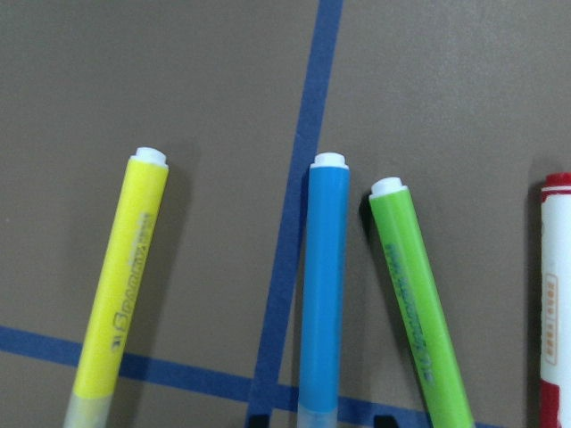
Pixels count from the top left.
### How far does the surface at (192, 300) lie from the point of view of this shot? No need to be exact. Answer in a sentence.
The depth is 17 cm.

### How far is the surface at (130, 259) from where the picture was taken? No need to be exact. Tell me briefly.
About 16 cm from the camera.

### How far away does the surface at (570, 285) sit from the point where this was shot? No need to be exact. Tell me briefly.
Depth: 15 cm.

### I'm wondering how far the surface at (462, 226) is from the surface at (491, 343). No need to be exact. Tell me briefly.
5 cm

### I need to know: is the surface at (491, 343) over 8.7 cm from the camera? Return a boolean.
true

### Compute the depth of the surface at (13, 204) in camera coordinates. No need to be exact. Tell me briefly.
17 cm from the camera.

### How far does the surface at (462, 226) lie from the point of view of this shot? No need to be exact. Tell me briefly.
Looks like 17 cm.

